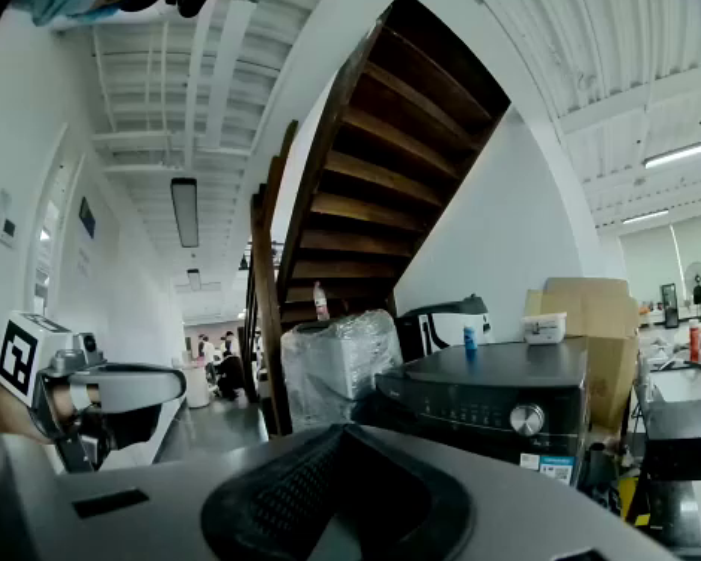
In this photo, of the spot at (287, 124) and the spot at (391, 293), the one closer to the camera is the spot at (287, 124).
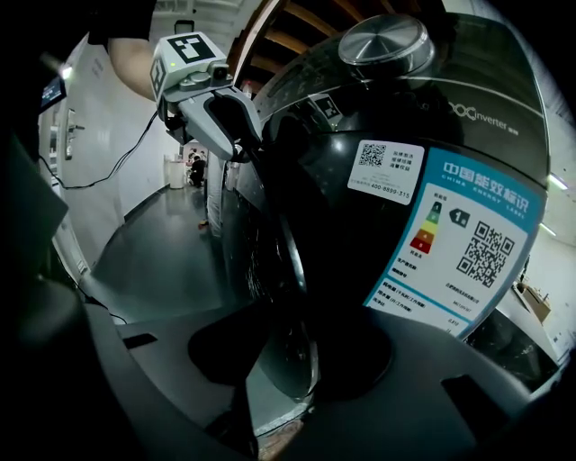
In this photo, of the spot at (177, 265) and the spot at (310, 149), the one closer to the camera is the spot at (310, 149).
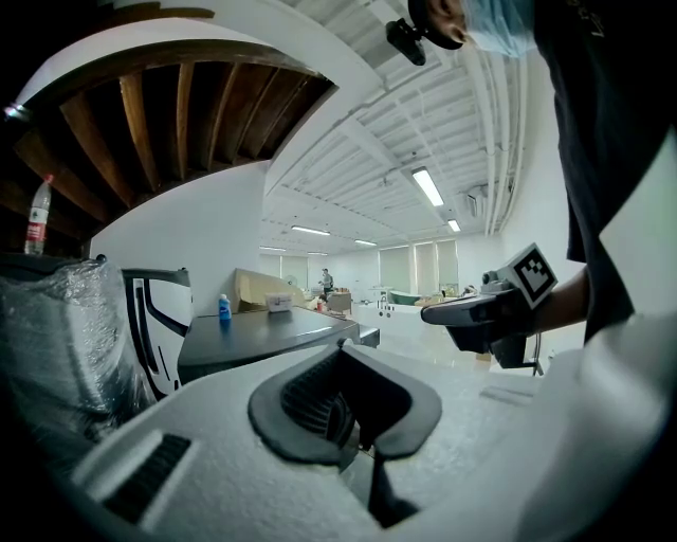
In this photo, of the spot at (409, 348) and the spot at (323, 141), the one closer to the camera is the spot at (323, 141).
